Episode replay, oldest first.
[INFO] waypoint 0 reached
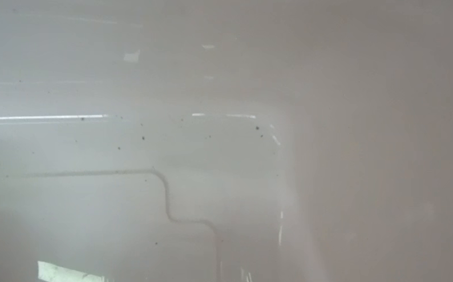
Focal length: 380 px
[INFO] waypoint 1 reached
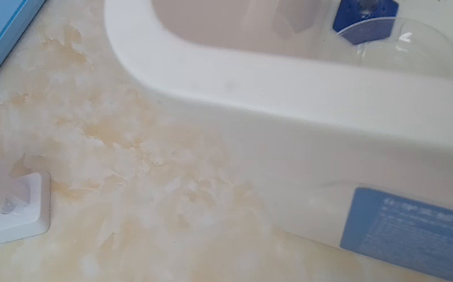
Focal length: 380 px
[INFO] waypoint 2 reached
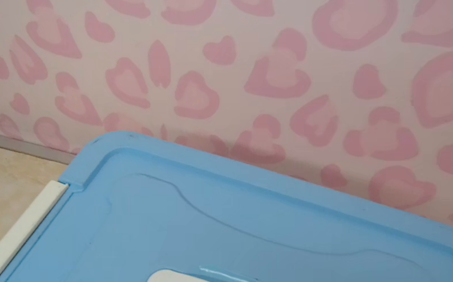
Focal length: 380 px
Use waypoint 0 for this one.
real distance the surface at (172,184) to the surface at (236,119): 35 mm
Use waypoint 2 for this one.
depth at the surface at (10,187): 517 mm
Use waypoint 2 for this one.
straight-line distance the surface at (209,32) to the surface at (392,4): 172 mm
